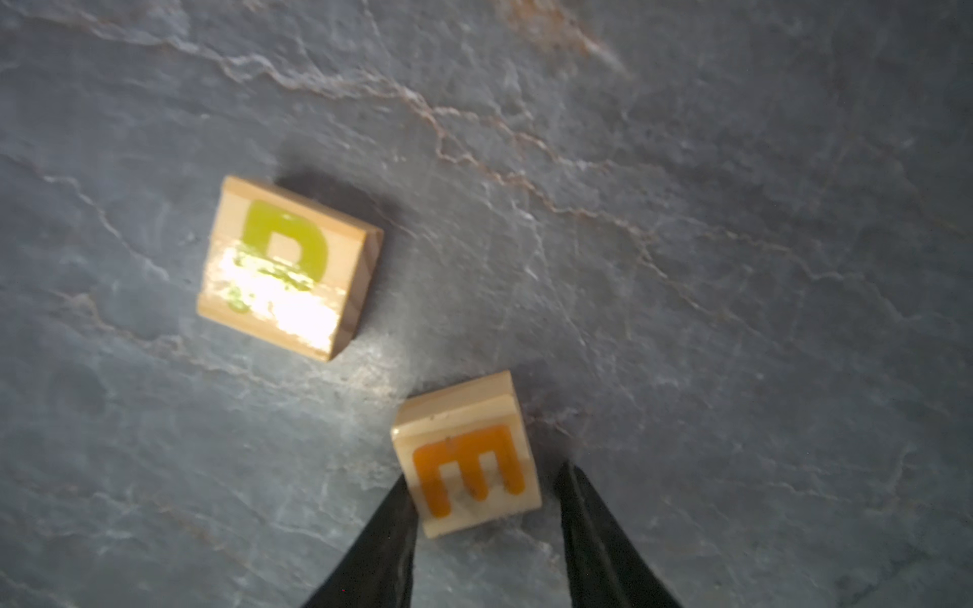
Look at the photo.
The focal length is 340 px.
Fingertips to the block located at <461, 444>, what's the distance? ~2.4 cm
